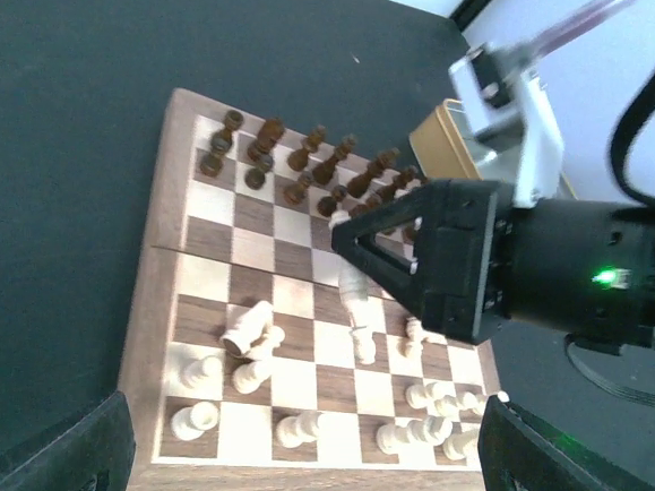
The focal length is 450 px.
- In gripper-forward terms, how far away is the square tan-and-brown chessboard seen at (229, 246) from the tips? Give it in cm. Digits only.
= 19.9
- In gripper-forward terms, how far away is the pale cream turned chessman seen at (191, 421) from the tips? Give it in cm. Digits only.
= 8.2
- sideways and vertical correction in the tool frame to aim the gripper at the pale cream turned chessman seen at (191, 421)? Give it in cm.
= left by 5.4, down by 8.0
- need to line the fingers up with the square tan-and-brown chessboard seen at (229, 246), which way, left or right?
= left
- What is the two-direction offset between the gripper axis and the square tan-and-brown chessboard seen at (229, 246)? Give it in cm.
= left by 5.4, down by 4.1
